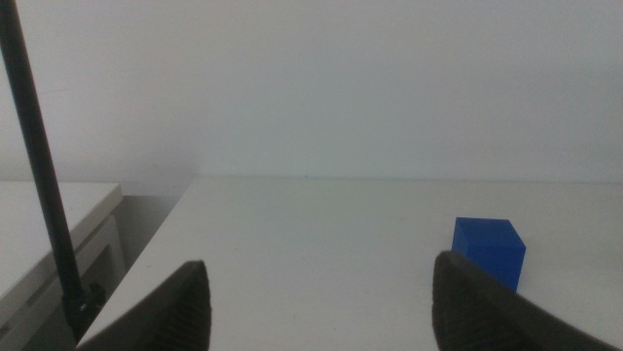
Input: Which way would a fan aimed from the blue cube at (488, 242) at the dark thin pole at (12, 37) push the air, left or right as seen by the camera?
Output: left
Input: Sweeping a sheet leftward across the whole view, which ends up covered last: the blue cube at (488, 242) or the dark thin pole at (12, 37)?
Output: the dark thin pole
